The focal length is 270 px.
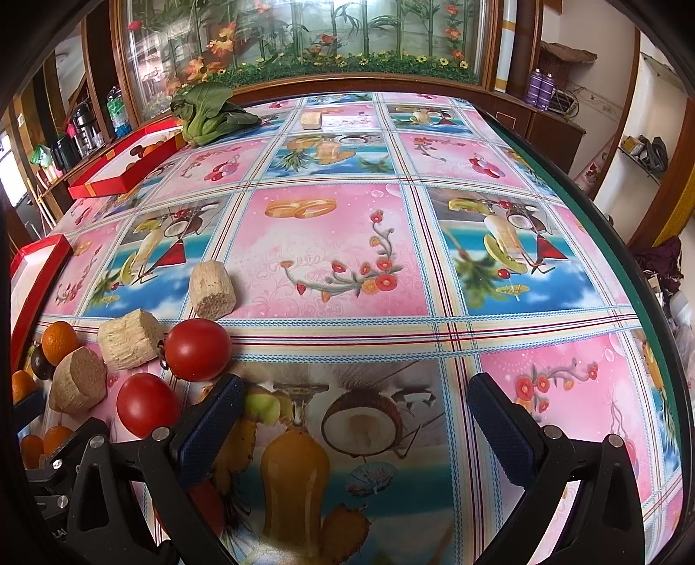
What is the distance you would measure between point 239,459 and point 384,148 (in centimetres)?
29.9

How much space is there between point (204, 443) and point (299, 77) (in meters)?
1.29

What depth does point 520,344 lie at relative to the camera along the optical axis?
122 millimetres

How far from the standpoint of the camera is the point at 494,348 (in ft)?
0.40

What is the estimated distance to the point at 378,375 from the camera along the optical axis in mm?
116

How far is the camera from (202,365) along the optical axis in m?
0.10

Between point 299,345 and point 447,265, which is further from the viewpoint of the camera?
point 447,265

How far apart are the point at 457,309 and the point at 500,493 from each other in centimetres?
9.7

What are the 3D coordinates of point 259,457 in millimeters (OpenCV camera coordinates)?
(-40, 66, 93)

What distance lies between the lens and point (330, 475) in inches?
3.54

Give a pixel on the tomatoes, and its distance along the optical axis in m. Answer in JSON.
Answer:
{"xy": [198, 349], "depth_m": 0.097}

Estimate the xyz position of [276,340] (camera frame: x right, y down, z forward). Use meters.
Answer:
(-0.038, 0.020, 0.127)

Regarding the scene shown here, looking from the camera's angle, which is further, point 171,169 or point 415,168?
point 171,169

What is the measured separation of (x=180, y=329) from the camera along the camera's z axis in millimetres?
99

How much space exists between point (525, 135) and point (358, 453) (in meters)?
1.47

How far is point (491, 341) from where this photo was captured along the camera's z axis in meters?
0.12

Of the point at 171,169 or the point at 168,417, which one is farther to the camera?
the point at 171,169

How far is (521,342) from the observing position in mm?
123
